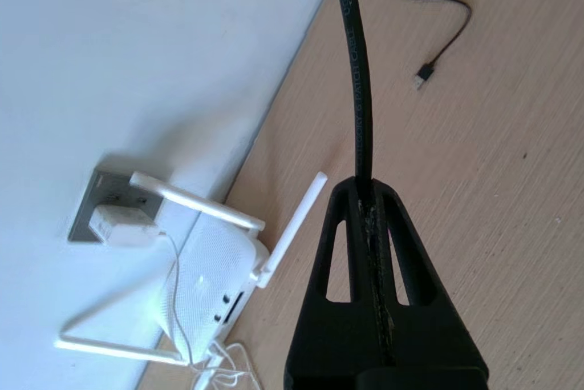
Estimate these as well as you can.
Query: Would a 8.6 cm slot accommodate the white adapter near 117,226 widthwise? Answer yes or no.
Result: yes
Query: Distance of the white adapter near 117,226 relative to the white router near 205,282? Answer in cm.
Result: 13.8 cm
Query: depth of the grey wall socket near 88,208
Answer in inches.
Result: 15.4 in
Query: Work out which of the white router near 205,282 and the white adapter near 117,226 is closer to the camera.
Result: the white adapter
